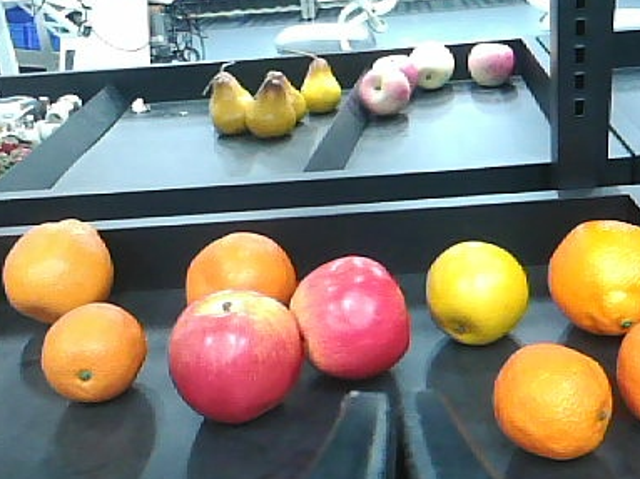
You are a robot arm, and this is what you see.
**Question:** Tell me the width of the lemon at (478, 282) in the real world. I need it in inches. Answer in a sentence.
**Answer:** A gripper closing on the lemon at (478, 282) needs an opening of about 3.2 in.

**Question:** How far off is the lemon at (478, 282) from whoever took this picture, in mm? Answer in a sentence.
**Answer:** Measured from the camera, the lemon at (478, 282) is 644 mm away.

